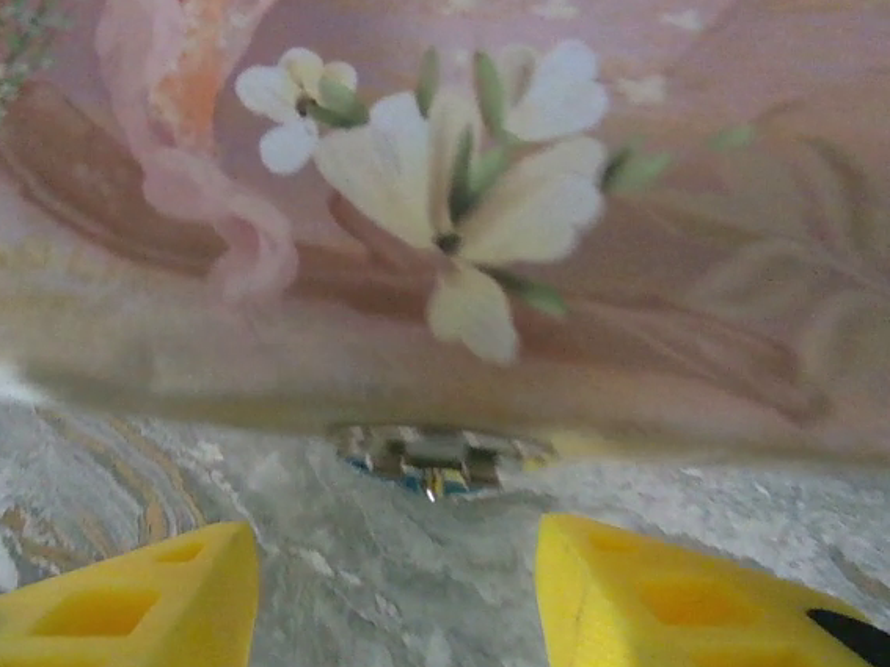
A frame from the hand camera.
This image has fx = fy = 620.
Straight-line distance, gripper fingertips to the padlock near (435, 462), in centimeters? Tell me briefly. The gap between the jaw tips and the padlock near (435, 462) is about 3.6 cm.
